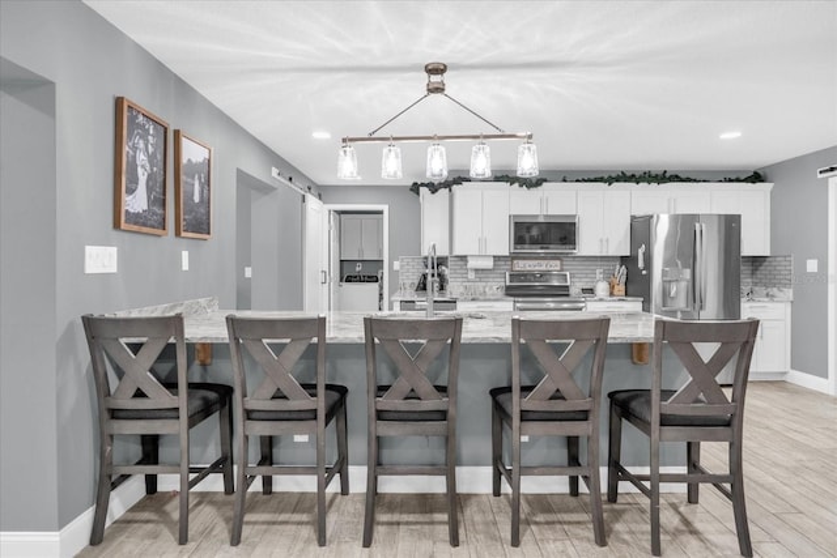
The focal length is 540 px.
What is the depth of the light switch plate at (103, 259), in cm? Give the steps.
Opposite edges: (84, 259), (118, 259)
Actual size ~ 15.2 cm
Size in pixels = 118 - 84 = 34 px
Depth = focal length * actual size / size in pixels = 540 * 15.2 / 34 = 241.4 cm
